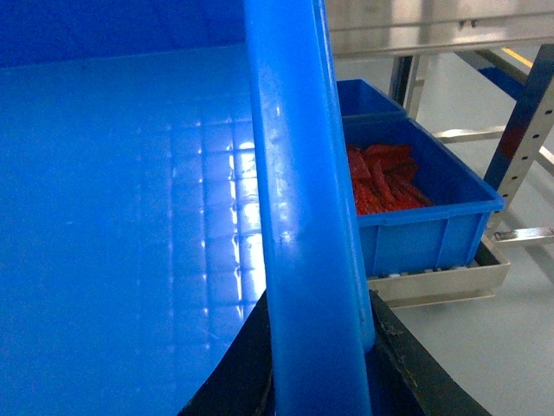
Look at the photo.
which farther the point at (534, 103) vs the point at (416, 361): The point at (534, 103)
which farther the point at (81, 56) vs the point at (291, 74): The point at (81, 56)
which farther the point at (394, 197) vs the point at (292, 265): The point at (394, 197)
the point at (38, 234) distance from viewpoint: 0.236m
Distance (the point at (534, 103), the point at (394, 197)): 0.354m
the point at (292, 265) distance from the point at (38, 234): 0.239m
